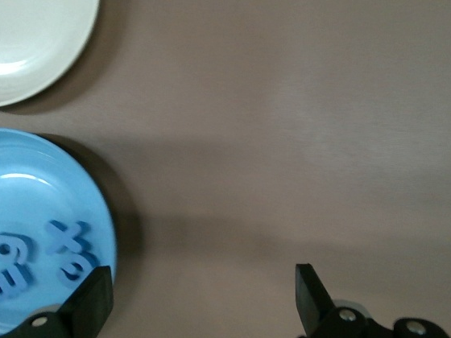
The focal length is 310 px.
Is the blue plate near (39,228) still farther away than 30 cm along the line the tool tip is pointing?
no
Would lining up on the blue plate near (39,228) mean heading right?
no
